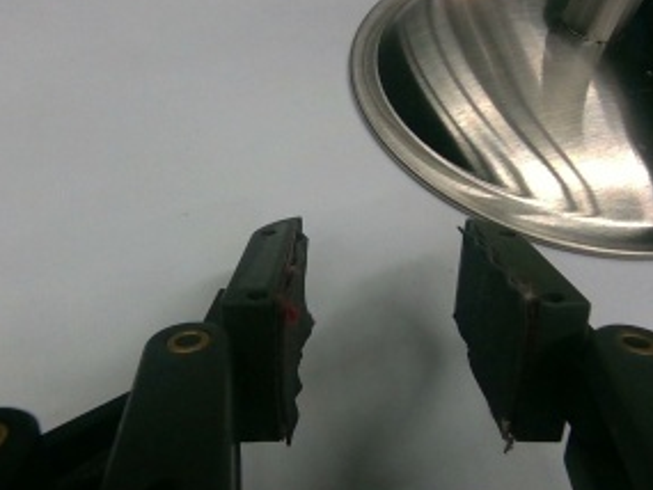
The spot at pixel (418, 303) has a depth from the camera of 120 millimetres.
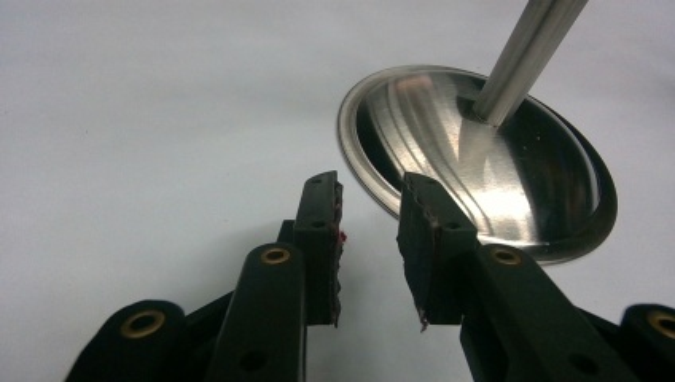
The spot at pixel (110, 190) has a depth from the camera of 135 millimetres.
